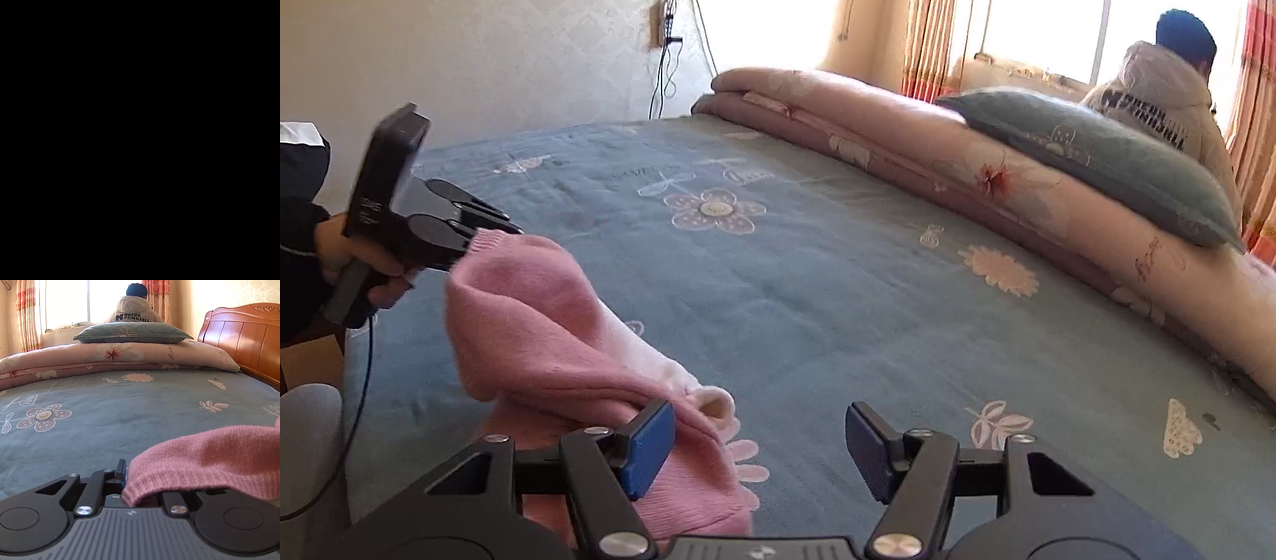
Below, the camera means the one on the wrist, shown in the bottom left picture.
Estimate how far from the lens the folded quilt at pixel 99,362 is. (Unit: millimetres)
822 mm
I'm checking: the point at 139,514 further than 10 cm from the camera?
no
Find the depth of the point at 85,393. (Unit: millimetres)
570 mm
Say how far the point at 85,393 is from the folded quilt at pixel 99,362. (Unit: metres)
0.334 m
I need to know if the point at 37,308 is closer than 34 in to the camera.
no
